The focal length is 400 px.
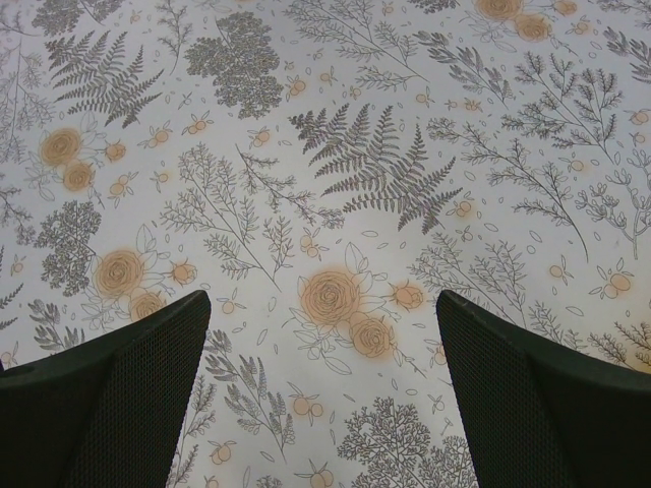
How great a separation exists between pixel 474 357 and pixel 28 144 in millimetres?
431

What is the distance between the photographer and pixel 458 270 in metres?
0.290

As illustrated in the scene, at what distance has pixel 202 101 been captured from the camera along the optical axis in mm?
365

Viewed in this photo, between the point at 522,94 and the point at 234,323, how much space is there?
0.299m

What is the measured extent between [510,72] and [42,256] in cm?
42.6

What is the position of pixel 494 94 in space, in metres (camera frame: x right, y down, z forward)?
(0.143, -0.131, 0.335)

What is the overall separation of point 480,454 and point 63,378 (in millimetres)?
102

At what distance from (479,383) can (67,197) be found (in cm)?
36.8

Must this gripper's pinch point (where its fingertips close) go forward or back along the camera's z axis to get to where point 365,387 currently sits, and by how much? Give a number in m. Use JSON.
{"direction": "forward", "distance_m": 0.122}

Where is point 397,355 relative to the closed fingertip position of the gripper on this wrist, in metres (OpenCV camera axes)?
(0.051, 0.055, 0.126)

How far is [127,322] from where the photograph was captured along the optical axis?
30.4 centimetres

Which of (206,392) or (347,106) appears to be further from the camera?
(347,106)

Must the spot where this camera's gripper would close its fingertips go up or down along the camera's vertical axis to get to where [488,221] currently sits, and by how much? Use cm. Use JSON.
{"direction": "up", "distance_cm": 4.0}

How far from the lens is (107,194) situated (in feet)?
1.127

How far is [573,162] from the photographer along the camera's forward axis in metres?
0.308

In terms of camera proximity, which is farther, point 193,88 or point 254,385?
point 193,88

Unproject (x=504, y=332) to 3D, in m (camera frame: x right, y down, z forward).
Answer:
(0.045, 0.021, 0.100)

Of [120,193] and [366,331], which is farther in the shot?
[120,193]

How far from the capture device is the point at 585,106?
1.058ft

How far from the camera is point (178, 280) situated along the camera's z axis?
0.311 m

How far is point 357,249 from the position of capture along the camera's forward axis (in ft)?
0.996

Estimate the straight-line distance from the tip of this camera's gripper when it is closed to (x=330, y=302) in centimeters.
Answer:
14.5

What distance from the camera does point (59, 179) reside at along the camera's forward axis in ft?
1.161

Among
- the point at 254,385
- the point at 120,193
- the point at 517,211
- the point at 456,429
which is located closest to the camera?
the point at 456,429

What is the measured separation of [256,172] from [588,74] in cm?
29.0

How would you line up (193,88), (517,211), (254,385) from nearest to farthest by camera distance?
1. (254,385)
2. (517,211)
3. (193,88)

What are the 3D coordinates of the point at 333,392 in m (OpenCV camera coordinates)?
(0.005, 0.098, 0.272)
